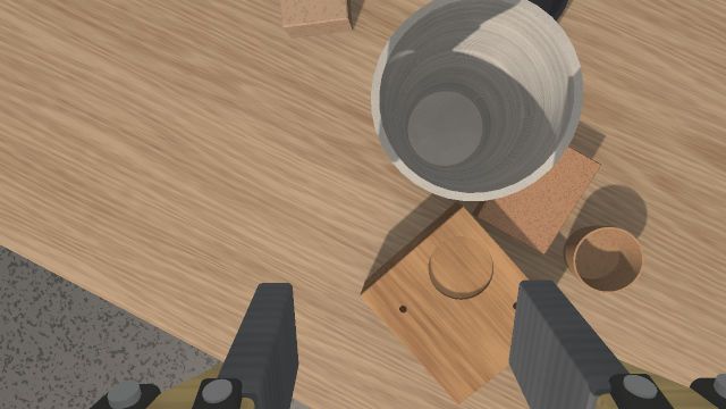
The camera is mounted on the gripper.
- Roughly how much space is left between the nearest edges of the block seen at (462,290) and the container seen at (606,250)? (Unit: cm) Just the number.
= 2.1
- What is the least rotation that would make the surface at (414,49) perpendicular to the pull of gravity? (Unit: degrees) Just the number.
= 84
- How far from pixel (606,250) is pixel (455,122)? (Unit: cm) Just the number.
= 12.1
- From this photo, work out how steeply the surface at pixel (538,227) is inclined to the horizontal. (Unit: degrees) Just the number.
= 0
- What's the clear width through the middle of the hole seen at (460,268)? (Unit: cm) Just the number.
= 3.6
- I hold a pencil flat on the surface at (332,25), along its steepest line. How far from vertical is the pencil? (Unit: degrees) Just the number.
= 2
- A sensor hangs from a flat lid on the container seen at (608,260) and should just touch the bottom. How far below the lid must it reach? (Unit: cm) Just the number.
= 2.0
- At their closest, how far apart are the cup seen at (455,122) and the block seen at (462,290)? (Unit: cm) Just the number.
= 1.7
